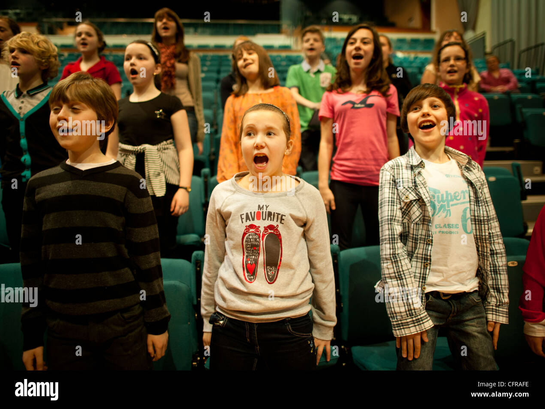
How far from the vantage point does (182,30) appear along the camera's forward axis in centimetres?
237

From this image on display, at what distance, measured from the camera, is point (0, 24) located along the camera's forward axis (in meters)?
1.98

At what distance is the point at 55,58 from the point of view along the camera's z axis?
1.64m

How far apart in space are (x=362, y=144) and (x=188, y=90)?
1.27 metres

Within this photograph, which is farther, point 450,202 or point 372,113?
point 372,113

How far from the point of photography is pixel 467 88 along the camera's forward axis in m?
1.95

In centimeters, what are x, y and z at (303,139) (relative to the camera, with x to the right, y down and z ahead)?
(23, -48, 262)

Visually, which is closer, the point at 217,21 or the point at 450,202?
the point at 450,202

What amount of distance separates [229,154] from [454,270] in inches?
44.2

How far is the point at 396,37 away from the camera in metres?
11.3

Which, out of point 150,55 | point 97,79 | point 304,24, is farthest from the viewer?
point 304,24

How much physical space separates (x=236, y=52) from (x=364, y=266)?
1.29 metres

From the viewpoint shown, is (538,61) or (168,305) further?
(538,61)

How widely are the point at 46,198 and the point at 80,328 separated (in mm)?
390

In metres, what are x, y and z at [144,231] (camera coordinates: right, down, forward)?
(-0.39, 0.08, 1.09)

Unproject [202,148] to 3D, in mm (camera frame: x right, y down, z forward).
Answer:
(-512, -409, 2585)

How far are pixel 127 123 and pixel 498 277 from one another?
1.62 meters

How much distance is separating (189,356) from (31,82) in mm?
1374

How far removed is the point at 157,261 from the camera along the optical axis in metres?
1.12

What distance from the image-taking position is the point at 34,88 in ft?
5.10

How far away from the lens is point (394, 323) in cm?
119

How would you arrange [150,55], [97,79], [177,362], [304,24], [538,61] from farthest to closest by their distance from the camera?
1. [304,24]
2. [538,61]
3. [150,55]
4. [177,362]
5. [97,79]

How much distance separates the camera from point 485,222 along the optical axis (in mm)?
1276
